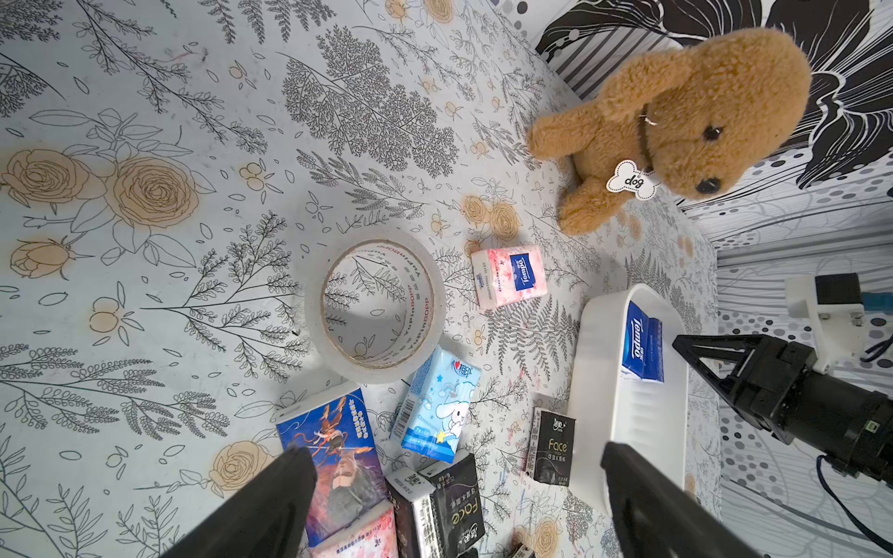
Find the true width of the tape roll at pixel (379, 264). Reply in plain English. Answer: Looks like 3.8 inches.
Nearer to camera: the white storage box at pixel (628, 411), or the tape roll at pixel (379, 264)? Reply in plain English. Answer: The tape roll.
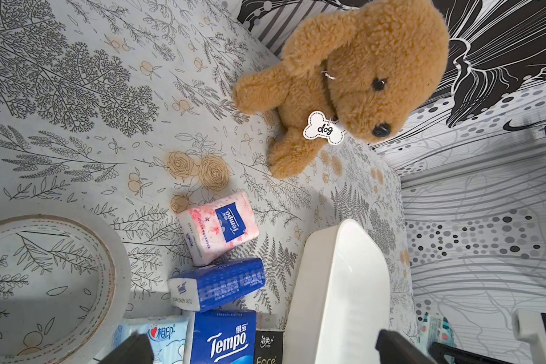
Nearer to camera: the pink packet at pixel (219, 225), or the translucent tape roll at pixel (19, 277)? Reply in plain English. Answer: The translucent tape roll.
